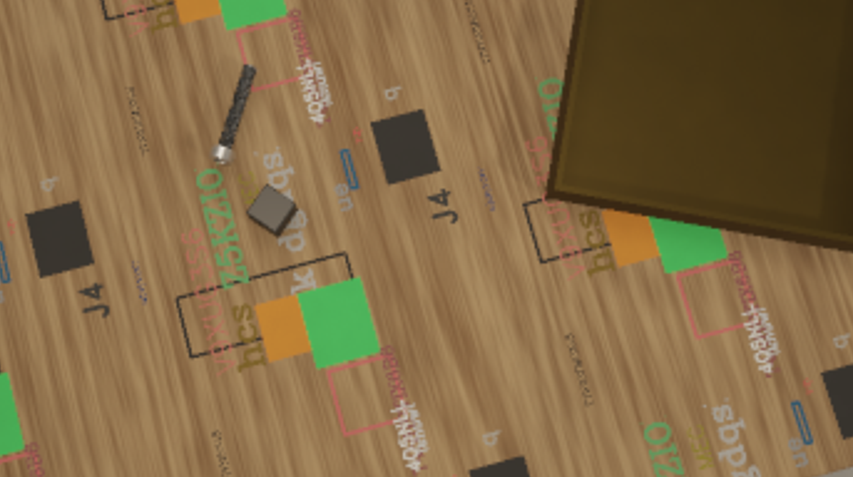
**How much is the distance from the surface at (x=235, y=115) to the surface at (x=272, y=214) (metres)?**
0.073 meters

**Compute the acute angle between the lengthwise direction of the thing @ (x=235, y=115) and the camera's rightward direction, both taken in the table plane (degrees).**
74°

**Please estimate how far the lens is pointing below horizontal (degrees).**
79°

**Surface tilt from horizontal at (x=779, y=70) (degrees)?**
0°

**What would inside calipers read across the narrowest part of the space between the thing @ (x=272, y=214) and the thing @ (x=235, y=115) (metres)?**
0.029 meters

